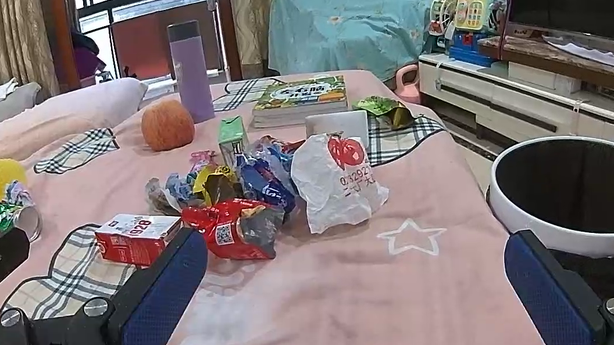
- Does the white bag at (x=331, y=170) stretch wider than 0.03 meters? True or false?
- true
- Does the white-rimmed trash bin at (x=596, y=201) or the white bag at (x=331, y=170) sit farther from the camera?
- the white-rimmed trash bin
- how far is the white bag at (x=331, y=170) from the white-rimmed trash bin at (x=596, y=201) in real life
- 33.4 centimeters
